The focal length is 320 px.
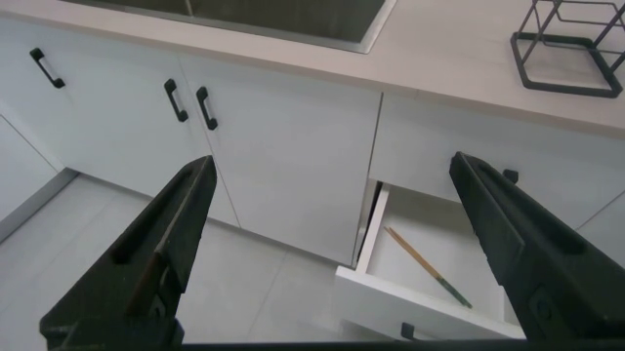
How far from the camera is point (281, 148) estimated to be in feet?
2.17

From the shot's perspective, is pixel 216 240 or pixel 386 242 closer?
pixel 386 242

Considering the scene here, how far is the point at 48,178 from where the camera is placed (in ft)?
3.91

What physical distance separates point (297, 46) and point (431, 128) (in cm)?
24.7

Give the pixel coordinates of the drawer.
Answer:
[363, 255]

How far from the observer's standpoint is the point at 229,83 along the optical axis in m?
0.58

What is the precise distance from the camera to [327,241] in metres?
0.88

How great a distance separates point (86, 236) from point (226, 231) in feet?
1.59

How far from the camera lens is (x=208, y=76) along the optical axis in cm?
58.7

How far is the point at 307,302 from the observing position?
989 millimetres

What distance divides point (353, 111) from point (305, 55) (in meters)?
0.12

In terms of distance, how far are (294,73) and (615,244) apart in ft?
1.99

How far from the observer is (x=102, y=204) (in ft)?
3.97

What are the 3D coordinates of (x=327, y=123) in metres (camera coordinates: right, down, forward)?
(0.038, -0.093, 0.565)

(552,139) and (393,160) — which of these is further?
(393,160)

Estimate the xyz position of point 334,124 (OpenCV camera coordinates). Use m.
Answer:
(0.049, -0.091, 0.561)

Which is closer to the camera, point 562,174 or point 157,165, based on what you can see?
point 562,174

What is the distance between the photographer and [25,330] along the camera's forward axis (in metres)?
0.97
